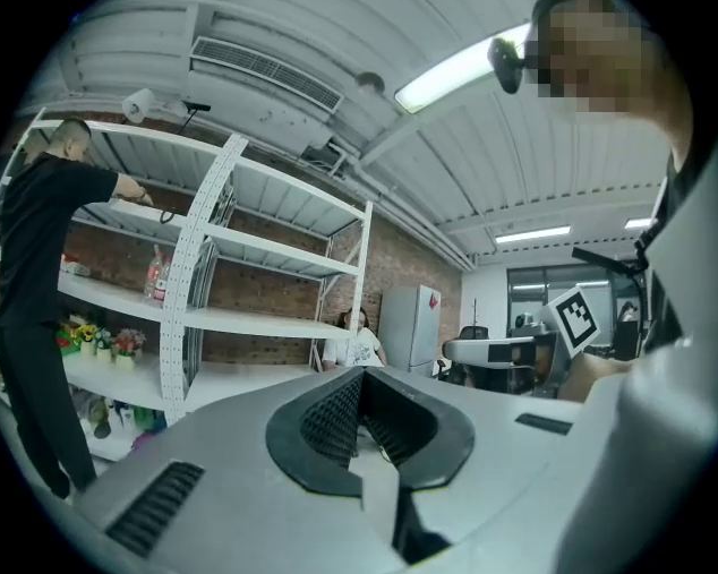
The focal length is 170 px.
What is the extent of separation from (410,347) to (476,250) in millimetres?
3448

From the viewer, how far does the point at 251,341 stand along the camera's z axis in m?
1.276

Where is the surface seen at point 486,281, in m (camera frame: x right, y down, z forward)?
(3.243, -0.140, 3.774)

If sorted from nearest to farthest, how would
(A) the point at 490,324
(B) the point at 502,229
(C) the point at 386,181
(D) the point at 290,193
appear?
(D) the point at 290,193, (C) the point at 386,181, (B) the point at 502,229, (A) the point at 490,324

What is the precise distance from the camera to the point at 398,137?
123.6cm

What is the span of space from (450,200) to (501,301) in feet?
9.515

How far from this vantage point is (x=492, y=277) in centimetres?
368.5

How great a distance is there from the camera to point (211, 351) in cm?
106.2

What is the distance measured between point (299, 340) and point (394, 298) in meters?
1.135

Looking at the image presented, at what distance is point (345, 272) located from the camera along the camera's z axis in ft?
3.585

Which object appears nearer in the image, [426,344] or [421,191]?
[426,344]

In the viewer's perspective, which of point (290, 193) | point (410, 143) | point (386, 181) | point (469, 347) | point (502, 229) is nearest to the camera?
point (469, 347)

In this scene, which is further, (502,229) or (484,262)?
(484,262)

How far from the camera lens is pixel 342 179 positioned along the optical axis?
1.647 m

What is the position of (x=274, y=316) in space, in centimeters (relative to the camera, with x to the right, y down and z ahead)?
(-69.2, 24.3, 131.5)

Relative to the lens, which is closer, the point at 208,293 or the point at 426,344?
the point at 208,293

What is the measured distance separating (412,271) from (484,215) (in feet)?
4.857

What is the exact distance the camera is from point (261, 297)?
1.341 metres

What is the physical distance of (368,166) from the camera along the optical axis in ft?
6.105

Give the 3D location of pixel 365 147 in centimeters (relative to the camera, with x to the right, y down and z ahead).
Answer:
(6.5, -150.9, 154.8)

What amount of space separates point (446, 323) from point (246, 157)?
428.7 centimetres

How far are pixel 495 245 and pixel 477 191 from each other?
6.582 ft

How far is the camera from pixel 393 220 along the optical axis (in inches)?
94.43
